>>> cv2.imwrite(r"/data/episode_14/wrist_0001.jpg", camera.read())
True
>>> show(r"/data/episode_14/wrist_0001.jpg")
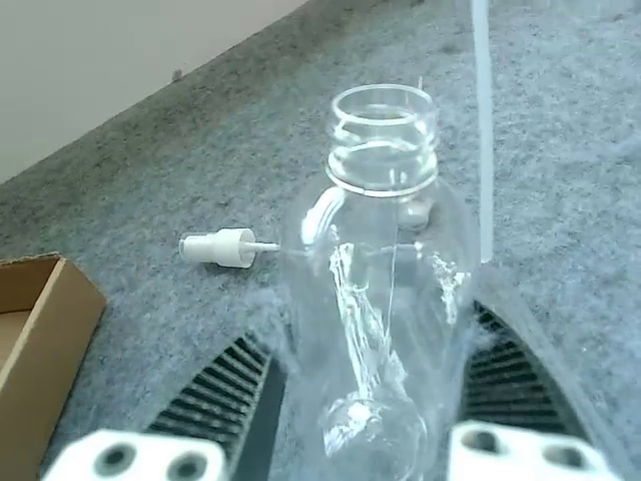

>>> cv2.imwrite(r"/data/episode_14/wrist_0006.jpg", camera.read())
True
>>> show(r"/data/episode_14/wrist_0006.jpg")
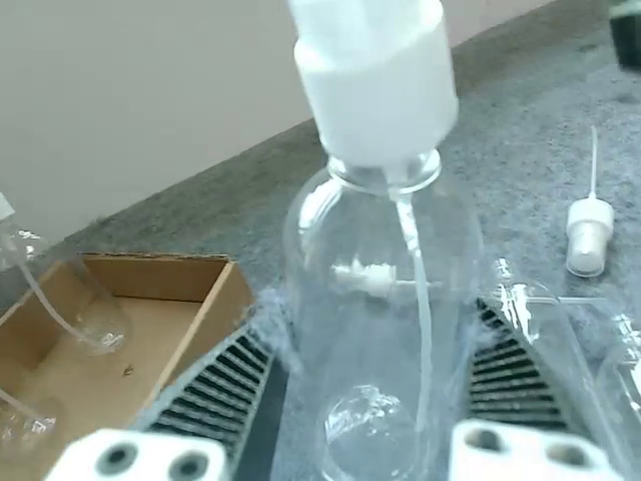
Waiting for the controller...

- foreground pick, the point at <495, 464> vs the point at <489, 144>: the point at <495, 464>
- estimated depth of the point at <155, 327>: 0.300 meters
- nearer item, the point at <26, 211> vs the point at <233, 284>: the point at <233, 284>
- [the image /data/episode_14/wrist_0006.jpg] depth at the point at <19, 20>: 0.340 meters
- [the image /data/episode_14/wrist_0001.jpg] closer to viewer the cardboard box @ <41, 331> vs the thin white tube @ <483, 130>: the cardboard box
